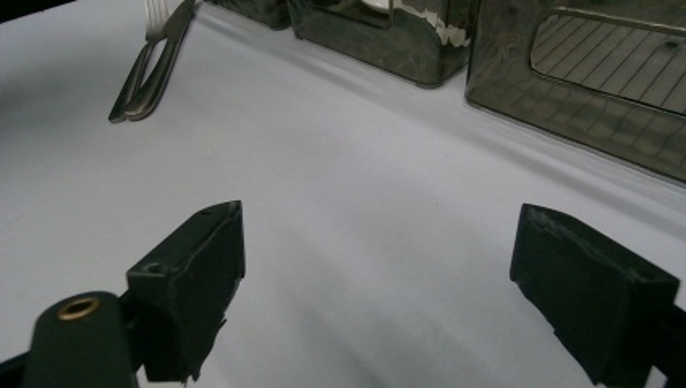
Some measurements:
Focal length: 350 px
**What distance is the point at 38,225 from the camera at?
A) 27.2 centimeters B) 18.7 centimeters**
B

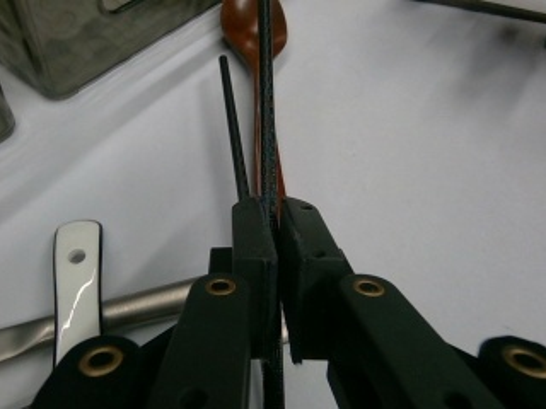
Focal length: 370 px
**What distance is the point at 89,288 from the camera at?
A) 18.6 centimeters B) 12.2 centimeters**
B

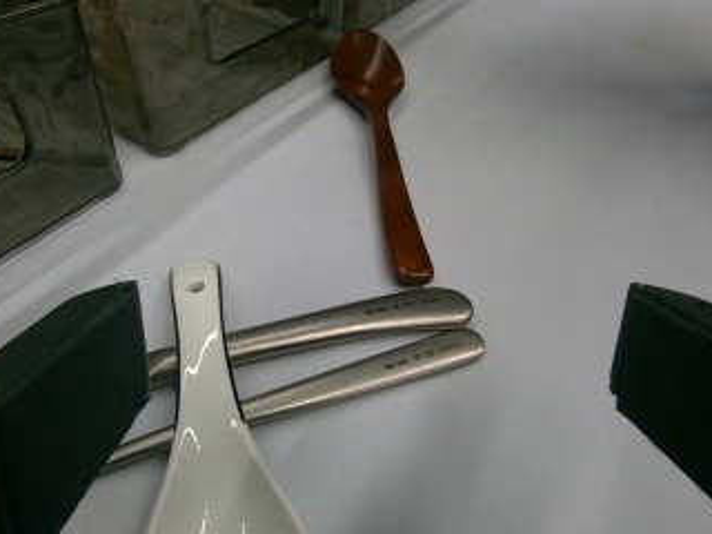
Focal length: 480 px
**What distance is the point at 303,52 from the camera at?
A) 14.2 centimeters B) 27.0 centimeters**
B

